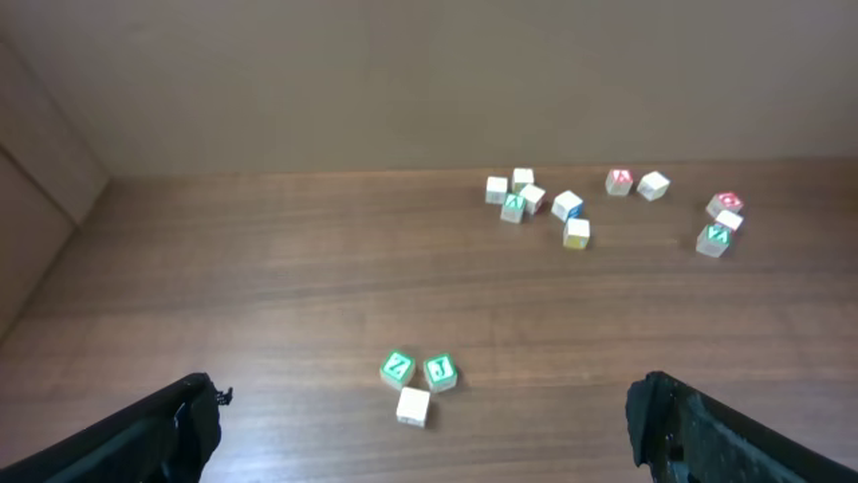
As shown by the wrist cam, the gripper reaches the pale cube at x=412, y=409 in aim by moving down.
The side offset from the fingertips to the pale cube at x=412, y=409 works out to 0.02 m to the left.
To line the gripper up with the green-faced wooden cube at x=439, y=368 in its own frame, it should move 0.01 m to the right and 0.27 m down.
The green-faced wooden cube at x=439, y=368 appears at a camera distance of 0.49 m.
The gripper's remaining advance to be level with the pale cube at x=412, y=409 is 0.26 m.
